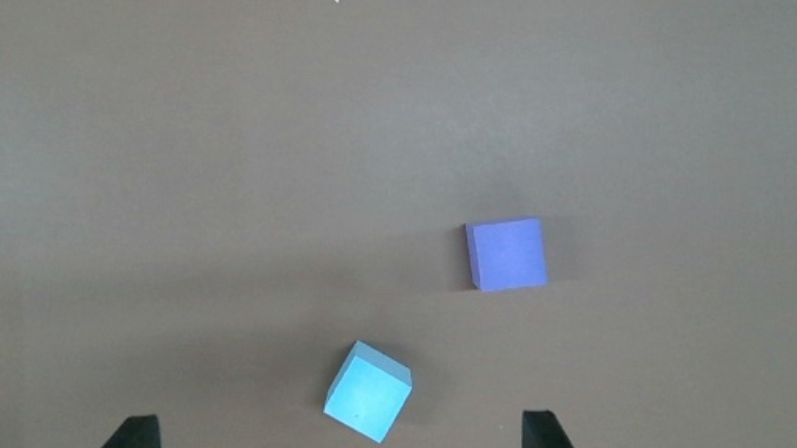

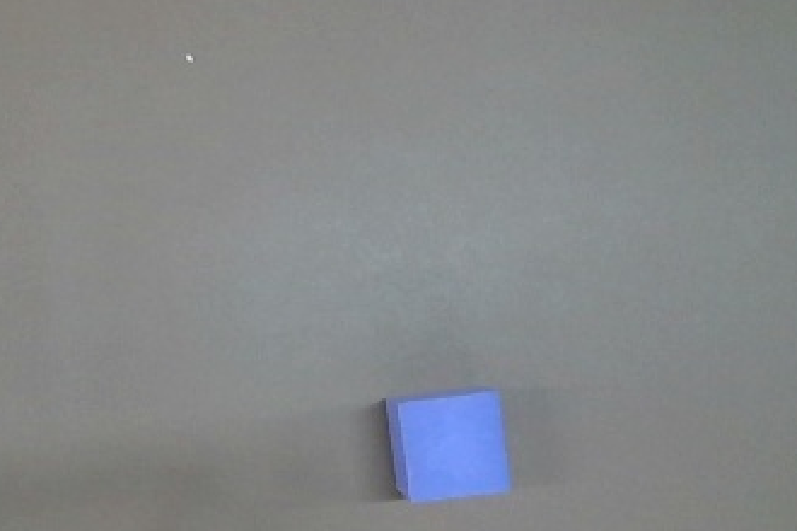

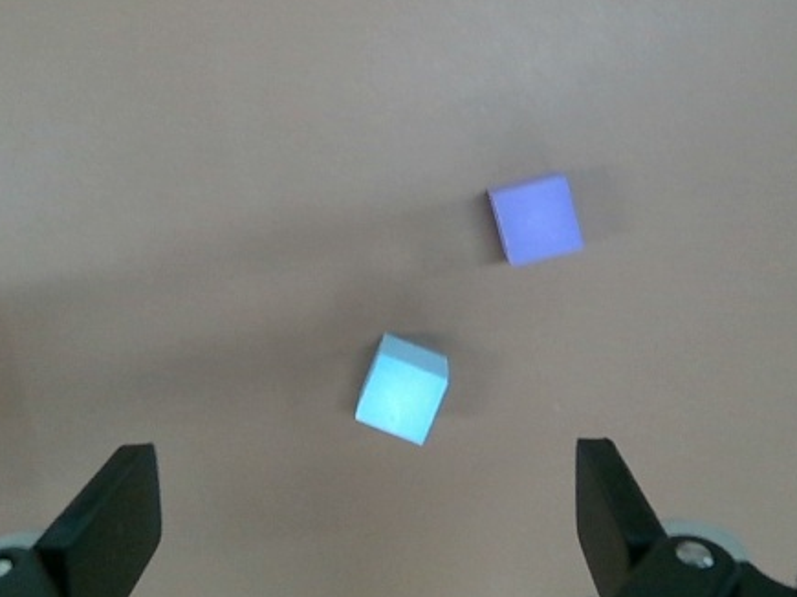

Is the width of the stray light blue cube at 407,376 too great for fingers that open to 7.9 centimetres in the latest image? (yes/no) No
